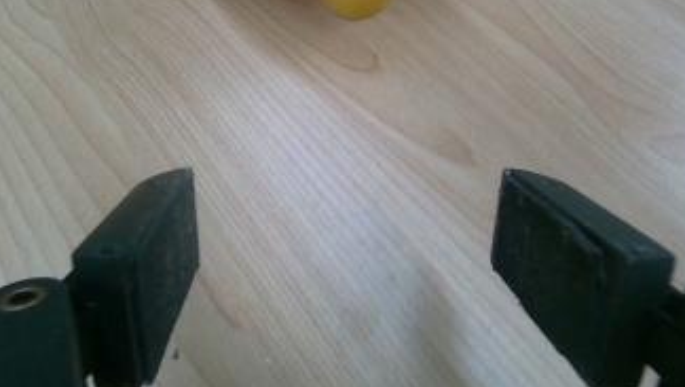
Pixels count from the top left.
### Could you estimate how far the spot at x=113, y=339 is from the camera?
A: 6.8 centimeters
B: 14.2 centimeters
C: 29.9 centimeters
D: 3.2 centimeters
A

### what depth is the spot at x=616, y=195 at
A: 7.2 centimeters
B: 3.3 centimeters
C: 15.6 centimeters
D: 1.5 centimeters
C

### Figure out whether the spot at x=506, y=85 or the spot at x=316, y=366 is nearer the camera.
A: the spot at x=316, y=366
B: the spot at x=506, y=85
A

### depth check: the spot at x=280, y=271 vs the spot at x=102, y=246, which is farther
A: the spot at x=102, y=246
B: the spot at x=280, y=271
B

### Would you say the spot at x=552, y=265 lies more than 6 centimeters from where the camera is?
A: No
B: Yes
B

